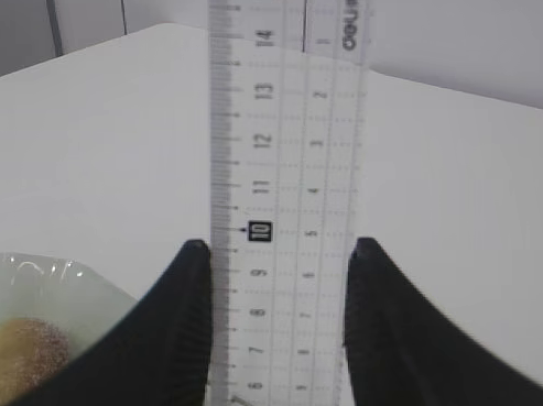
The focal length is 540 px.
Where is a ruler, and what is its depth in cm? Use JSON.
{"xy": [291, 13], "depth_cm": 9.3}
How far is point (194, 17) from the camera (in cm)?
101.6
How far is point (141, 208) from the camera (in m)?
0.508
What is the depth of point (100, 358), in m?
0.075
